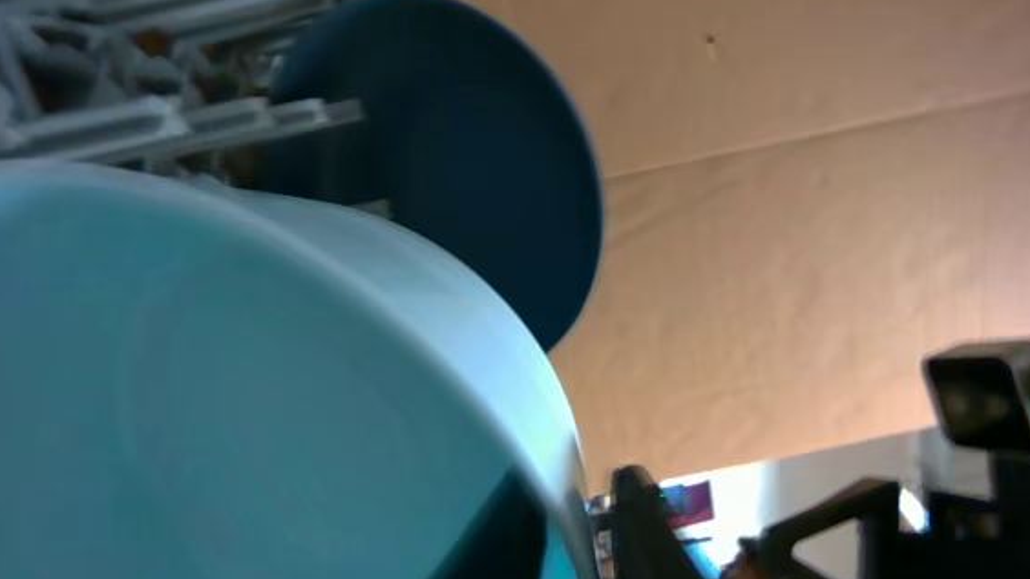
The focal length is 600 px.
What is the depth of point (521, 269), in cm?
32.2
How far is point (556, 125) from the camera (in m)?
0.286
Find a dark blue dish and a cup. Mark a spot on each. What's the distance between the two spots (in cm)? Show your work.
Dark blue dish: pixel (470, 157), depth ≈ 31.5 cm
Cup: pixel (231, 395), depth ≈ 12.2 cm
Difference across the image ≈ 9.2 cm
Depth difference = 31.5 − 12.2 = 19.3 cm
Total distance = √(difference across the image² + depth difference²) = √(9.2² + 19.3²) = 21.4 cm
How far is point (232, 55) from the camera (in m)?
0.332
